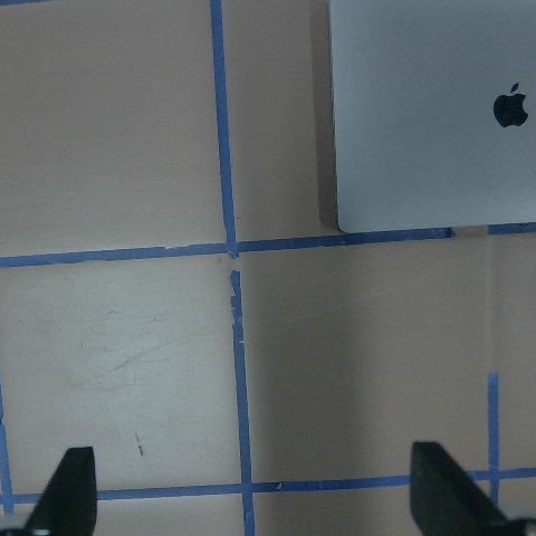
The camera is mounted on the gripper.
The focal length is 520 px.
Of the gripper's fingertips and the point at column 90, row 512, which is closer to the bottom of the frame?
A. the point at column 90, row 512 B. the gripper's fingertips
A
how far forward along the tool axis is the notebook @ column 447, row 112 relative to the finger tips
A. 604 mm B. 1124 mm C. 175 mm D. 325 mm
D
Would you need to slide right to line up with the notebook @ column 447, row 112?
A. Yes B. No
A
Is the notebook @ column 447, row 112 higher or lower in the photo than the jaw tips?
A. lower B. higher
B
